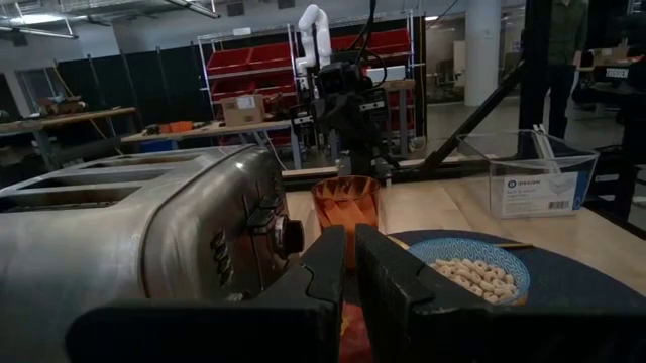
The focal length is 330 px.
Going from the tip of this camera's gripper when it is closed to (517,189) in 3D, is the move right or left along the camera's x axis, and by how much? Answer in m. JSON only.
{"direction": "right", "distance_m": 0.288}

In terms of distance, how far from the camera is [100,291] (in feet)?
0.659

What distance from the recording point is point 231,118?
298.3 centimetres

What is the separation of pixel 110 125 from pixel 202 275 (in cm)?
432.9

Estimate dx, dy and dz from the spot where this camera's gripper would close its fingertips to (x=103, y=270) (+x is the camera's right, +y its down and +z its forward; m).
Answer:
(-0.146, 0.034, 0.089)

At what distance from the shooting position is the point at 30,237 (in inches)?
8.25

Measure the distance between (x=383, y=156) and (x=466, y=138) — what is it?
0.191 metres

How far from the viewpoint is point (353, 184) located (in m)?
0.459

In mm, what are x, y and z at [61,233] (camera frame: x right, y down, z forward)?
(-169, 31, 207)

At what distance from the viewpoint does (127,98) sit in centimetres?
462.6

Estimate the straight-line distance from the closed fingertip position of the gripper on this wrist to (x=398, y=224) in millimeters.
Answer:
469

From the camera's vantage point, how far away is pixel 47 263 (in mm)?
203

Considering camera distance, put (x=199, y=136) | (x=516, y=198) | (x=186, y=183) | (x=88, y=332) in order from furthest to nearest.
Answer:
(x=199, y=136), (x=516, y=198), (x=186, y=183), (x=88, y=332)

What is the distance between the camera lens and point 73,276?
202 millimetres

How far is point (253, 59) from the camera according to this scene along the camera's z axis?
4540mm

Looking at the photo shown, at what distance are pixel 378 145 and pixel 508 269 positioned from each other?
0.458 meters

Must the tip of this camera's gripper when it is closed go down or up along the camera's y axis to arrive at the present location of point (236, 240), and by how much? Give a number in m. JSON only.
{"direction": "down", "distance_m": 0.028}

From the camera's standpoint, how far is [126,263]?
19.7 centimetres

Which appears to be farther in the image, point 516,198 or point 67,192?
point 516,198

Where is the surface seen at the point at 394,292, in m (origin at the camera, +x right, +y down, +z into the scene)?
(0.015, 0.023, 0.069)

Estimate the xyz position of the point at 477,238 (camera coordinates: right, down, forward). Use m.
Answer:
(0.223, 0.079, 0.475)

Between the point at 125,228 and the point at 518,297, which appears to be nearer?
the point at 125,228

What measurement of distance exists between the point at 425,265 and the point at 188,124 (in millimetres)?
3485

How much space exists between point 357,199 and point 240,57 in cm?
468.3

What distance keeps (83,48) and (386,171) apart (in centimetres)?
570.8

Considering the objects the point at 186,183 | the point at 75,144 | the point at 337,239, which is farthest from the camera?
the point at 75,144

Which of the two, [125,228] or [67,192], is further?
[67,192]
